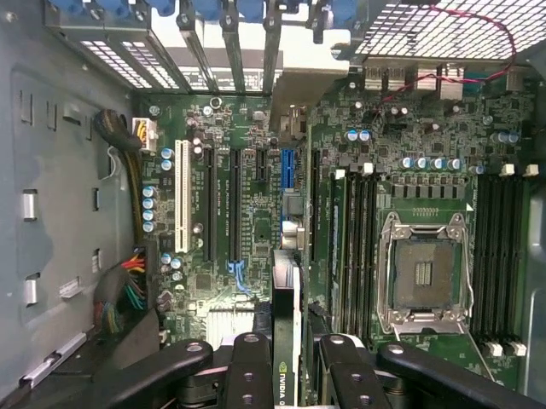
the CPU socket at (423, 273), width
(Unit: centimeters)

About 7.8 centimeters.

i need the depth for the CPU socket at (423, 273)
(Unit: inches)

The CPU socket at (423, 273) sits about 11.0 inches away.

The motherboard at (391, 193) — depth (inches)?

Somewhere near 10.8 inches.

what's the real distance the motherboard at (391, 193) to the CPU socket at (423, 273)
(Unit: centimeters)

Around 7.2 centimeters, point to point.

